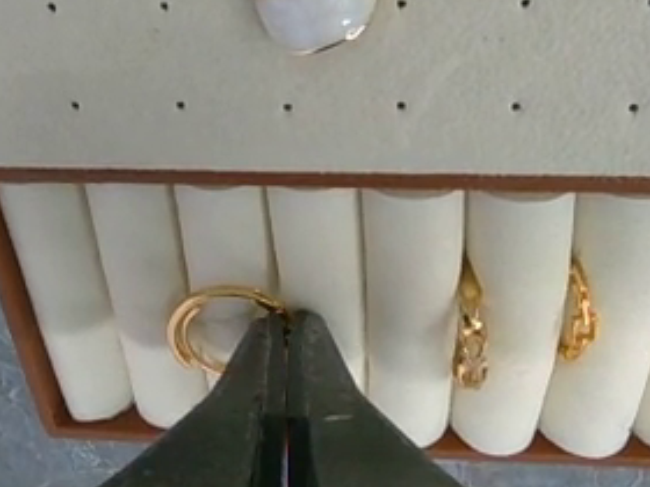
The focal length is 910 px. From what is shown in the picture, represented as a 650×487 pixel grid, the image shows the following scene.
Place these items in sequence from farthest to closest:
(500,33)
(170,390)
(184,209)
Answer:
(170,390), (184,209), (500,33)

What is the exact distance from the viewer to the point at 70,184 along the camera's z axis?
132 mm

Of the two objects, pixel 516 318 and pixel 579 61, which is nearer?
pixel 579 61

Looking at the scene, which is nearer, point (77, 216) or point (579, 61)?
point (579, 61)

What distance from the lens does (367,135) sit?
0.395 ft

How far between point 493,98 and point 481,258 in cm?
2.9

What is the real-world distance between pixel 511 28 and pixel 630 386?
69mm

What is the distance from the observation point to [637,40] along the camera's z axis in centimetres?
10.8

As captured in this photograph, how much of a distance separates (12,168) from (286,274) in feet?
0.14

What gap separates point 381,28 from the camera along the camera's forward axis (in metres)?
0.11

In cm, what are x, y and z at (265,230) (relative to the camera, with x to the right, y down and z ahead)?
(-0.9, -0.2, 13.6)

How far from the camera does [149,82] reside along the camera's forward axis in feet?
0.39

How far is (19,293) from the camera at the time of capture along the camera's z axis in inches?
5.84

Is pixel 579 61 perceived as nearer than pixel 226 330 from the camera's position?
Yes

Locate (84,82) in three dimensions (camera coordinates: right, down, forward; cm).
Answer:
(-3.2, -2.1, 11.8)

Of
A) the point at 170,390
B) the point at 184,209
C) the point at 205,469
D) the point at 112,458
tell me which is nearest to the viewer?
the point at 205,469

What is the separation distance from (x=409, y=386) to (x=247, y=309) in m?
0.03

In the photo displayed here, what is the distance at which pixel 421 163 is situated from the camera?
0.403ft

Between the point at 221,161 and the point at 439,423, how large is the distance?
0.06 metres

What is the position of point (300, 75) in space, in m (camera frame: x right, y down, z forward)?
(-0.003, -0.021, 0.115)

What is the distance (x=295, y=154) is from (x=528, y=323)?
46mm

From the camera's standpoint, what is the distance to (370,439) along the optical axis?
0.09m

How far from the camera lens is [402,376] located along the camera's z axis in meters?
0.15
